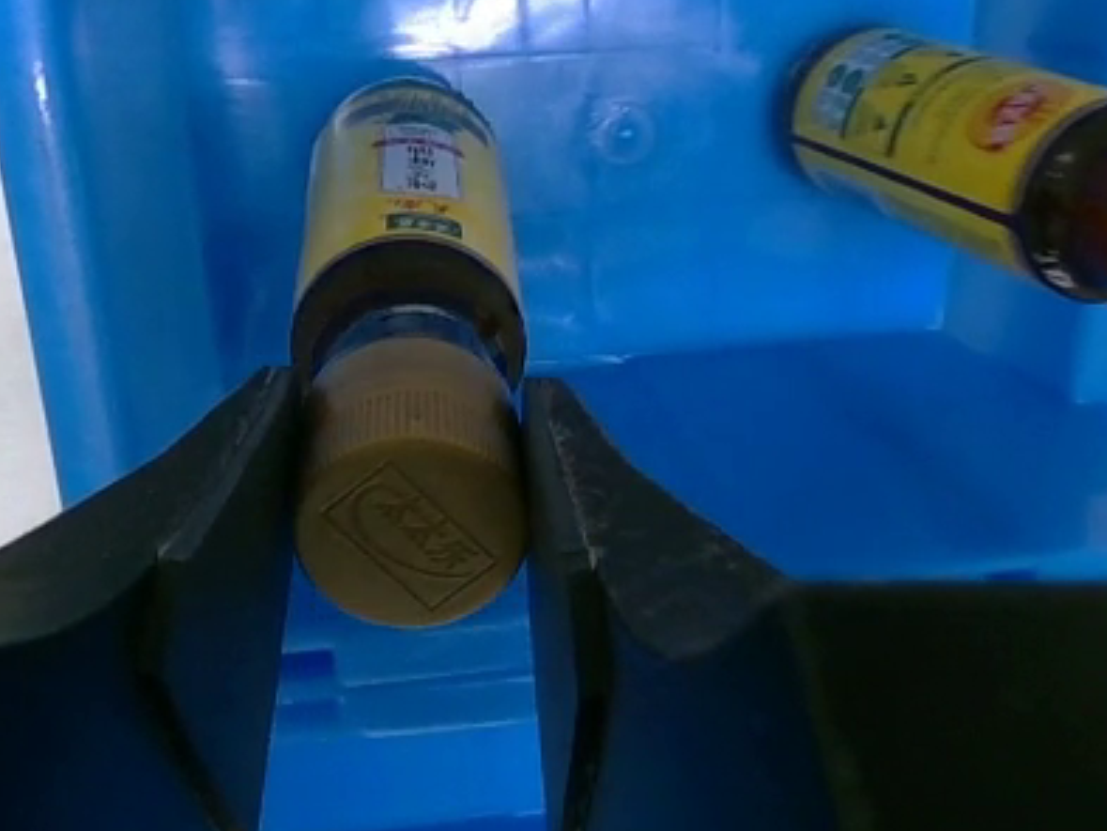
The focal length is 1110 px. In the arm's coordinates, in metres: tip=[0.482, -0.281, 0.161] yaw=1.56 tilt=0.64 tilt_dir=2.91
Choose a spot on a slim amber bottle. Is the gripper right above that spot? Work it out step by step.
Slim amber bottle: pixel (404, 223)
Spot straight below the gripper: (412, 399)
Error right in the picture ≈ 0.002 m
Error up in the picture ≈ 0.019 m
Picture right, in the arm's axes = (cos(yaw), sin(yaw)) = (cos(1.56), sin(1.56)) = (0.011, 1.000)
Picture up, in the arm's axes = (-sin(yaw), cos(yaw)) = (-1.000, 0.011)
Move = error right × picture right + error up × picture up = 0.002 × (0.011, 1.000) + 0.019 × (-1.000, 0.011) = (-0.019, 0.002) m
New position = tip + move = (0.482, -0.281) + (-0.019, 0.002) = (0.463, -0.279) m
Length of the move = √((-0.019)² + 0.002²) = 0.019 m
Lined up (within 0.02 m)? 0.019 < 0.02, so yes
